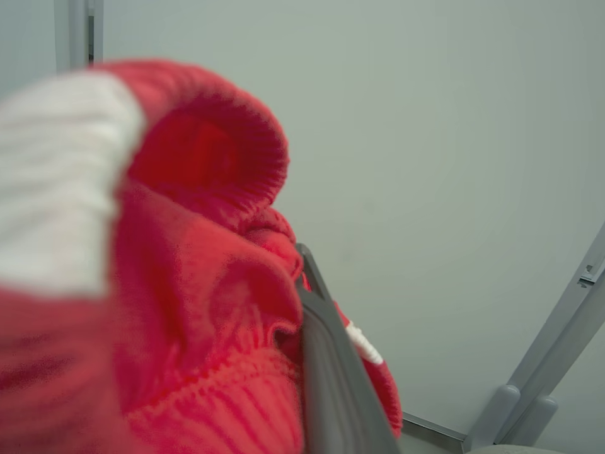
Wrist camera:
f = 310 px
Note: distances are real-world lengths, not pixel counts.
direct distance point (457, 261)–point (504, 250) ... 74 mm
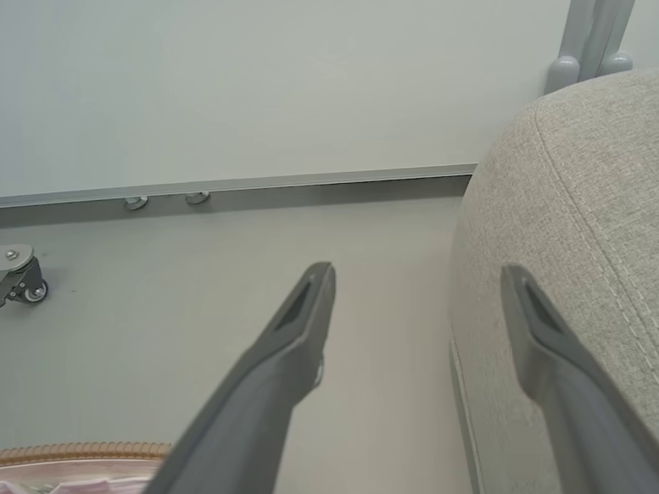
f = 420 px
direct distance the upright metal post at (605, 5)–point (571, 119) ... 335 mm
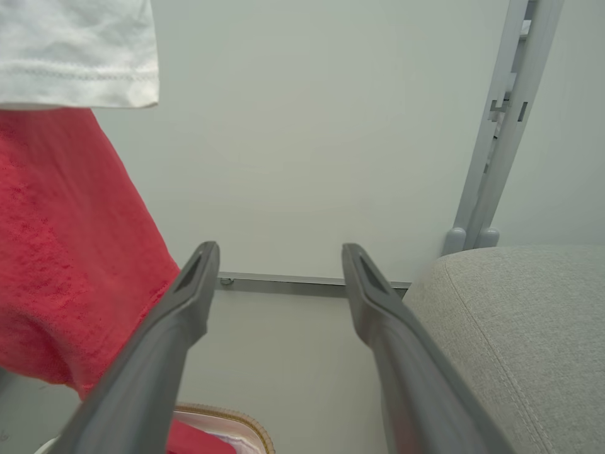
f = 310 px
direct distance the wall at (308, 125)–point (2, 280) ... 570 mm
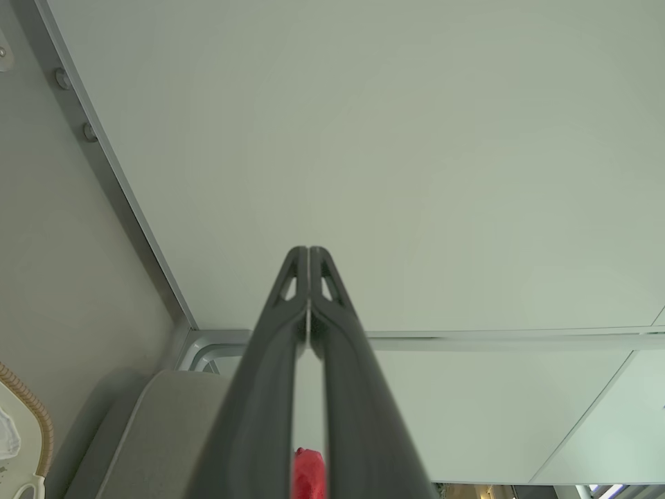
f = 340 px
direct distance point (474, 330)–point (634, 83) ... 567 mm
